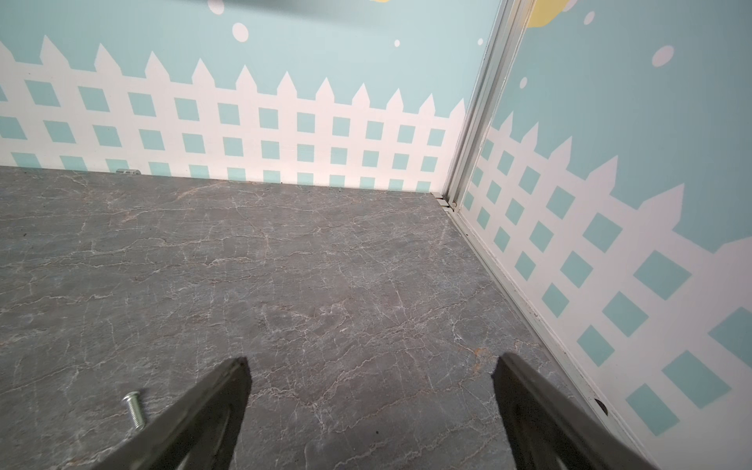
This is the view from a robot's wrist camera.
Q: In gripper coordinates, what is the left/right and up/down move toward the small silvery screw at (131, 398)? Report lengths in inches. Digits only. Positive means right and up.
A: -6.4, -3.5
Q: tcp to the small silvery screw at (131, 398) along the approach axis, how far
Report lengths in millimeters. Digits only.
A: 47
